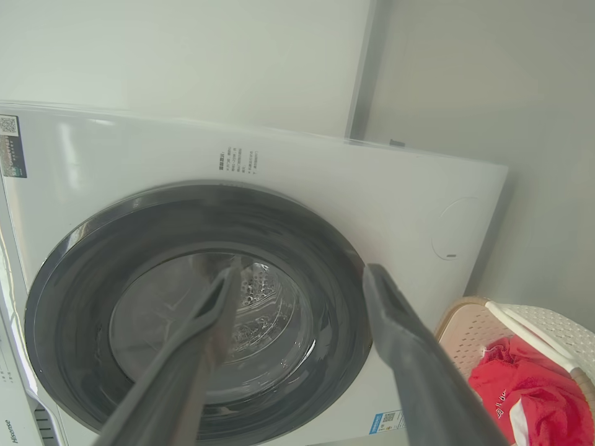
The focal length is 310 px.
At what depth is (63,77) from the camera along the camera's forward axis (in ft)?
2.633

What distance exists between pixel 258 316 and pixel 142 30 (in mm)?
794

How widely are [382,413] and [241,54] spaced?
987 millimetres

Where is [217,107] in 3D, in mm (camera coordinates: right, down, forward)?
(-234, -337, 923)

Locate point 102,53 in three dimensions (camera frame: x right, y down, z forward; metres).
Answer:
(-0.502, -0.436, 0.809)

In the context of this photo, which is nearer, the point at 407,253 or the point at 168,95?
the point at 407,253

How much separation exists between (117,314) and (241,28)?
0.807 metres

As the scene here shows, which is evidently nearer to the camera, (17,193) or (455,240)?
(17,193)

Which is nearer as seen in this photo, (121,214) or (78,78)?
(121,214)

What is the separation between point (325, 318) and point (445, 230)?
0.256 m

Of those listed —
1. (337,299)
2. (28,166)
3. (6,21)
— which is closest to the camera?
(28,166)

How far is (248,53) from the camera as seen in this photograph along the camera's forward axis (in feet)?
2.949

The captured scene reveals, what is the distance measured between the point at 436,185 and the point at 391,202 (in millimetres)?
84

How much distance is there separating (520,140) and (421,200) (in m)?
0.188

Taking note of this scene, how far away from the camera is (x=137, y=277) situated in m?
0.412

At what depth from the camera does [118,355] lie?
17.14 inches

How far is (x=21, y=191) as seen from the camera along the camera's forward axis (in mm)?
337

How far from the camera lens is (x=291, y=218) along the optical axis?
38.4cm

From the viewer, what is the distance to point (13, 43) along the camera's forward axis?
0.750 m

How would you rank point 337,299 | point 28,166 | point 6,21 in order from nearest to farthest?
point 28,166, point 337,299, point 6,21

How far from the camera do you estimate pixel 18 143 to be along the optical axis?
32.3 centimetres

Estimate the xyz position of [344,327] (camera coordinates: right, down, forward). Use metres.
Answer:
(0.079, 0.177, 0.503)

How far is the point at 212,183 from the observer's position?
374 millimetres
